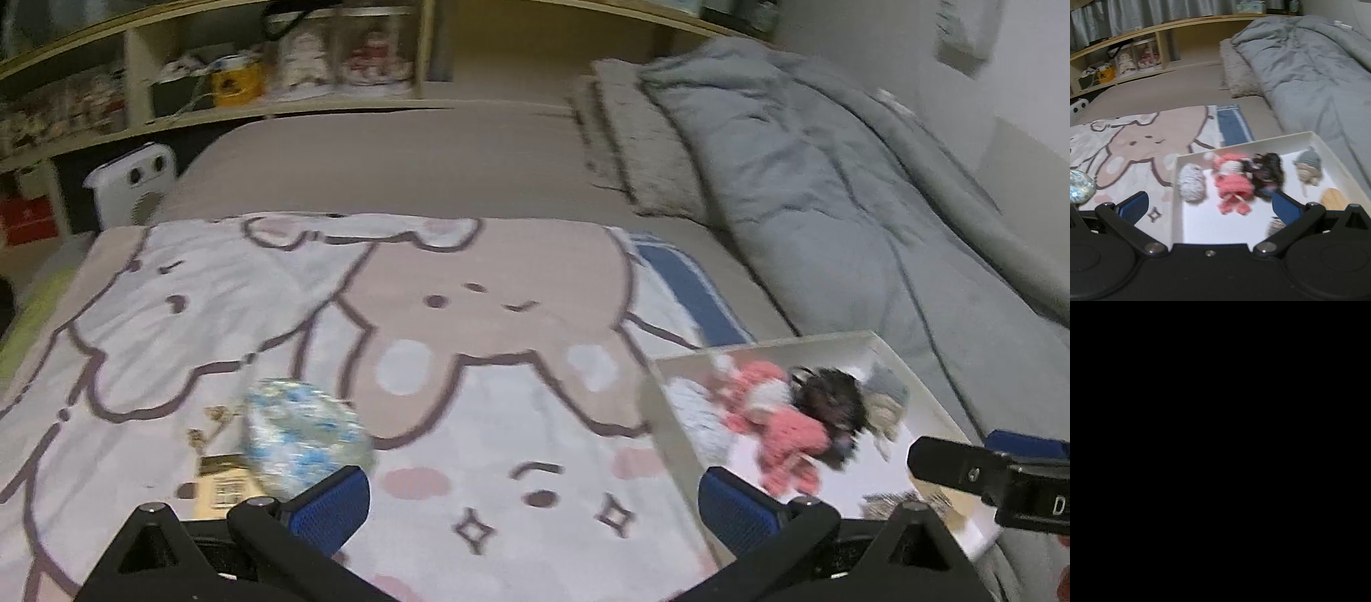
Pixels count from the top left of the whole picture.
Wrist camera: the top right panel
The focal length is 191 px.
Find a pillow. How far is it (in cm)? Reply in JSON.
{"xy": [1238, 75], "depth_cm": 75.9}
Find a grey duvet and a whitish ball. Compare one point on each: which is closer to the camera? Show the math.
Grey duvet: at (1336, 82), depth ~ 42.7 cm
Whitish ball: at (1191, 182), depth ~ 34.4 cm
Comparison: 34.4 < 42.7
Answer: whitish ball
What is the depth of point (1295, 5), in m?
0.968
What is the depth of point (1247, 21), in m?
1.140
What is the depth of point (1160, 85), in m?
0.940
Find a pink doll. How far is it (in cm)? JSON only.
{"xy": [1234, 182], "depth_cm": 32.4}
